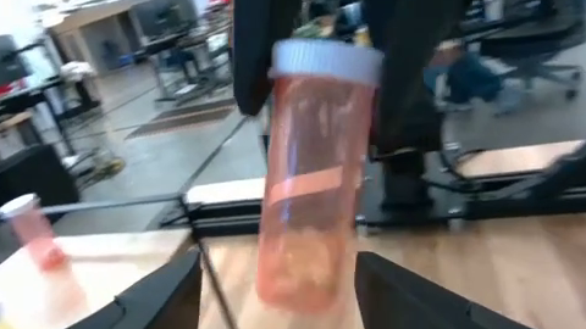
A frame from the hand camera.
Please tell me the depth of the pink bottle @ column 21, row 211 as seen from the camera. About 31.9 cm
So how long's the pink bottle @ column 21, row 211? About 6.6 cm
